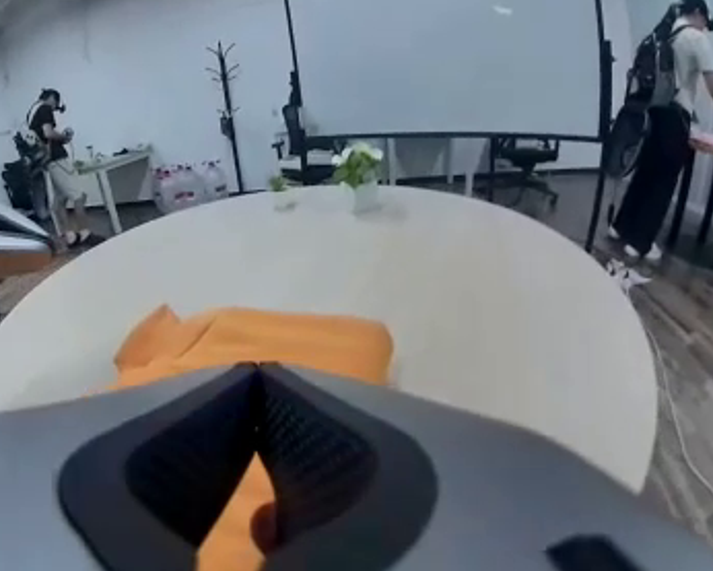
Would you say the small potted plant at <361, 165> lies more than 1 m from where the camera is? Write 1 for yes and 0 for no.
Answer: 0
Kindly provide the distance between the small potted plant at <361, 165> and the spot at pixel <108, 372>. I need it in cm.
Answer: 57.2 cm
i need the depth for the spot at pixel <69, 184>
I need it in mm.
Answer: 1930 mm
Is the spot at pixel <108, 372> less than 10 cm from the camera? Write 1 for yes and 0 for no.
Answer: 0
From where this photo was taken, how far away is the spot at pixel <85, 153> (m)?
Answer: 2.655 m
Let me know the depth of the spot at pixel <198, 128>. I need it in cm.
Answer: 270.7 cm
